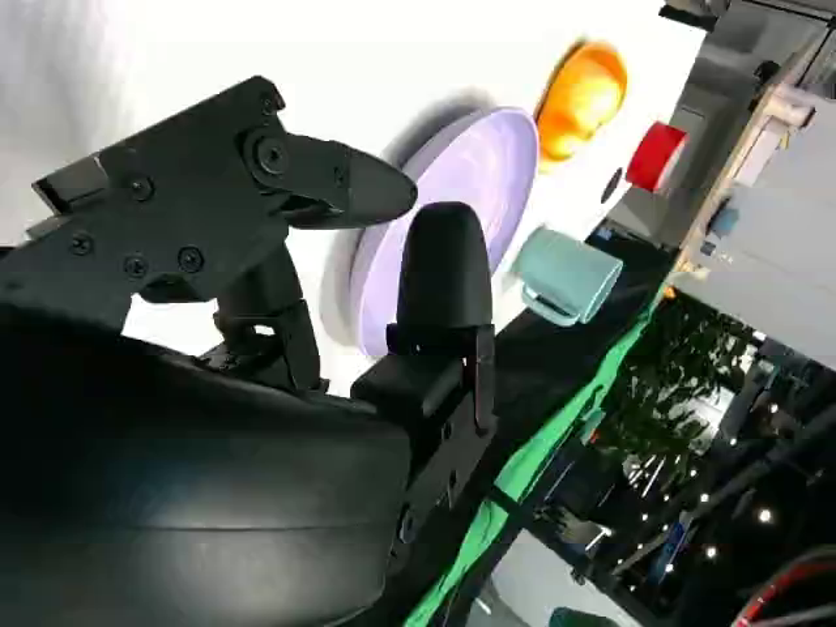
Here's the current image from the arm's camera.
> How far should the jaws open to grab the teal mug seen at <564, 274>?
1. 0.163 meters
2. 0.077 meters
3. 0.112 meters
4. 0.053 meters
3
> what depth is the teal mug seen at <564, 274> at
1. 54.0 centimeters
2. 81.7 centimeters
1
